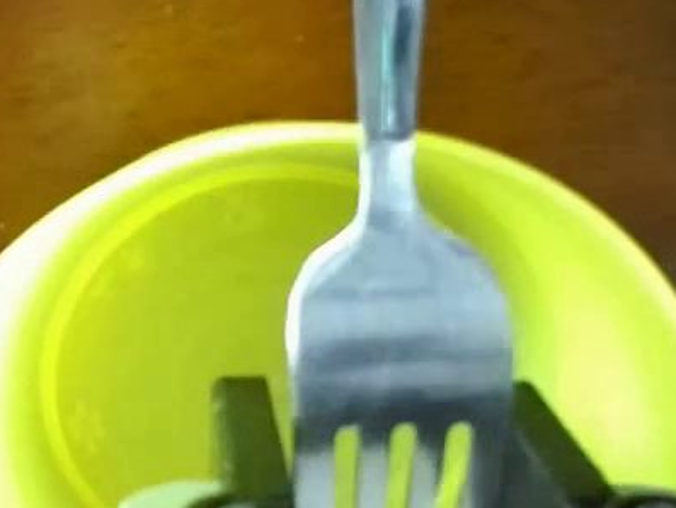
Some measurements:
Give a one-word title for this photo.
Tableware
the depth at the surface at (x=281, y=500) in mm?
130 mm
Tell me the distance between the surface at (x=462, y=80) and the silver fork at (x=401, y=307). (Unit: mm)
66 mm
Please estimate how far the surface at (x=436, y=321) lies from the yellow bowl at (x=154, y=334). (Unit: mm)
69 mm
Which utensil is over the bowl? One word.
Fork
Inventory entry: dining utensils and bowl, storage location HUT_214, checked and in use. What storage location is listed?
HUT_214
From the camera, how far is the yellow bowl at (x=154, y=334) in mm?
207 mm
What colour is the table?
Reddish brown
